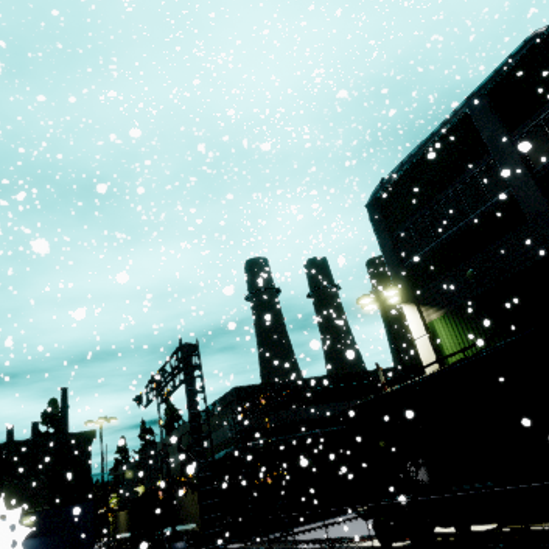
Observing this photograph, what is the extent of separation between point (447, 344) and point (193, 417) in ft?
37.9

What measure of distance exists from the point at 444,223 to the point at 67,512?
136 ft

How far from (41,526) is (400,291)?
38241 mm

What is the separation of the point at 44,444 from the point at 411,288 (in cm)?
3750

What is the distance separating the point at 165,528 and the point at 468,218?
4084 centimetres

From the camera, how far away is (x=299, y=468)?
45.0m

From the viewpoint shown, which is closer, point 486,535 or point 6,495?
point 486,535

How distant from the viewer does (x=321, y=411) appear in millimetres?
48037

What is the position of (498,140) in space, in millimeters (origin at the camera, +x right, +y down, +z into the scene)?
(8866, -5474, 19817)

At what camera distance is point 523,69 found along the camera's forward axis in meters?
18.8

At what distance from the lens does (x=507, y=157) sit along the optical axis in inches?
770

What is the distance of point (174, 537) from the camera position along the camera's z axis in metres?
20.6

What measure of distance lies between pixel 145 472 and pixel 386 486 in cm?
6683

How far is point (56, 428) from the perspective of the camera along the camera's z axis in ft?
228

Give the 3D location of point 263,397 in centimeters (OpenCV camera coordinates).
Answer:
(-88, 793, 3567)

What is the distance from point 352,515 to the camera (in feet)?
139

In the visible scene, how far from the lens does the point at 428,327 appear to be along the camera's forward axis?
24.3 metres

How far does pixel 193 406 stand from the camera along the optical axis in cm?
2242

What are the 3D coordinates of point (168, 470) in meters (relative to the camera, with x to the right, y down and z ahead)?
(-4.35, 7.63, 21.39)
